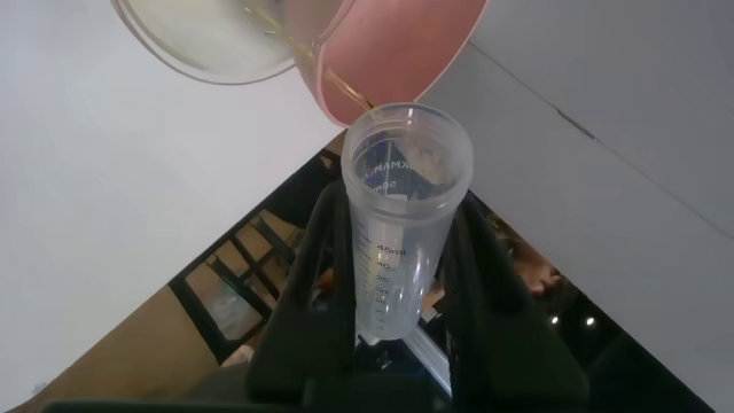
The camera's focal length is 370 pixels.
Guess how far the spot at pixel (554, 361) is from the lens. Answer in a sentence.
The estimated depth of the spot at pixel (554, 361) from the camera is 6.8 cm.
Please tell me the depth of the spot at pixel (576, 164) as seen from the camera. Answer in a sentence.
In this image, the depth of the spot at pixel (576, 164) is roughly 42.0 cm.
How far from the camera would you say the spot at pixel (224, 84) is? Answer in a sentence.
Relative to the camera, the spot at pixel (224, 84) sits at a depth of 24.5 cm.
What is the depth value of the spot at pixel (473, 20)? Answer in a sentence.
From the lens, the spot at pixel (473, 20) is about 27.0 cm away.
